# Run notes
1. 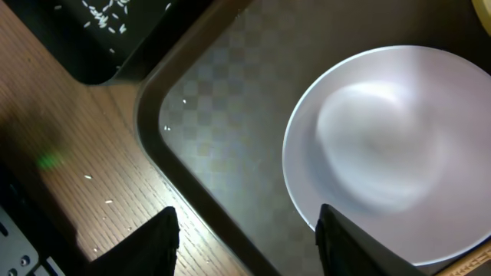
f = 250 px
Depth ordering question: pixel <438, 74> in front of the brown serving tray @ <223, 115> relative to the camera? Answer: Yep
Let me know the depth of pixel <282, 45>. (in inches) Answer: Around 7.3 in
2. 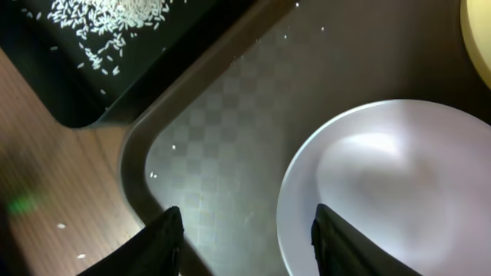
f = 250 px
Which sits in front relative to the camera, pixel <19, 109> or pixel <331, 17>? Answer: Pixel <331, 17>
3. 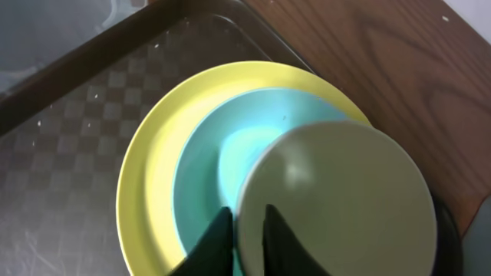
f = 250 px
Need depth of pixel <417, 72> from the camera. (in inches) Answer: Around 9.4 in
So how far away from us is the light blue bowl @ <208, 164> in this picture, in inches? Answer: Around 6.6 in
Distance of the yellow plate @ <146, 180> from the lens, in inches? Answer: Around 6.3 in
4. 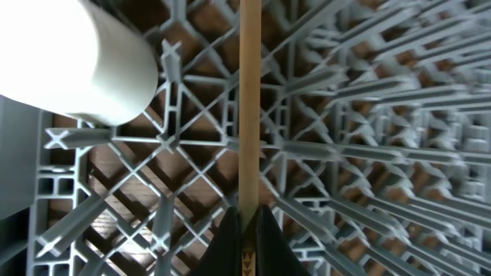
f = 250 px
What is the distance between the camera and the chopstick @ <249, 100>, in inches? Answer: Around 3.5 in
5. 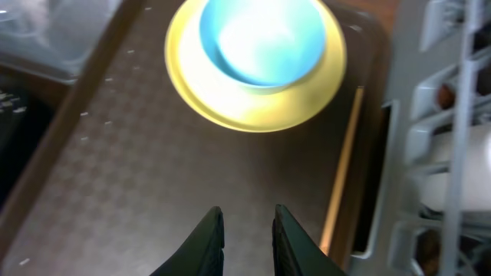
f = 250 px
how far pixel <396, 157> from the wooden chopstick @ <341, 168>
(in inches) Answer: Around 2.0 in
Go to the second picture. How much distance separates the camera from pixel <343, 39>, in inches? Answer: Around 6.9 in
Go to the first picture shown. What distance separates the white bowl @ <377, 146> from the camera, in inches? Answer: Around 7.0 in
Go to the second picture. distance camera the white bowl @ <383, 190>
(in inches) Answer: Around 6.3 in
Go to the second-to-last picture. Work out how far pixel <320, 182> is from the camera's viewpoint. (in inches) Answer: Around 9.6 in
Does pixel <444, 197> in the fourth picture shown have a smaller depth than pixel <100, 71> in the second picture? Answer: Nope
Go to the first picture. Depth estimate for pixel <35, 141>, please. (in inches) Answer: Around 9.4 in
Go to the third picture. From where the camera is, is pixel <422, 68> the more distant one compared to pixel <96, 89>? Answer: Yep
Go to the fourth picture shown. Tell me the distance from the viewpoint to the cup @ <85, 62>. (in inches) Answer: Around 4.4 in
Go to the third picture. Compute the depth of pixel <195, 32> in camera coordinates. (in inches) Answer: Around 7.9 in
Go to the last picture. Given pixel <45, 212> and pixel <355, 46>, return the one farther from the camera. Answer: Pixel <355, 46>
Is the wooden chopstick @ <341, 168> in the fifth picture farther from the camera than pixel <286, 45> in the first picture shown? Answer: Yep
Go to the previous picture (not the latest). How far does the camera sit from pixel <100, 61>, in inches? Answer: Around 4.7 in
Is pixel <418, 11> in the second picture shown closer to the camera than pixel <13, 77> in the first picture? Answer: Yep
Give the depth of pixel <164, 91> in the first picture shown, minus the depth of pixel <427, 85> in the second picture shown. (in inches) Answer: 1.6 in
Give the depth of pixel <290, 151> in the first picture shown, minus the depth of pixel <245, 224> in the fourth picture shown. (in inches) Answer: 3.3 in
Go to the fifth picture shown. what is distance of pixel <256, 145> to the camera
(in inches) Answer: Around 10.0 in
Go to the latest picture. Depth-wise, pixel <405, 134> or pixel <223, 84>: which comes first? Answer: Pixel <405, 134>
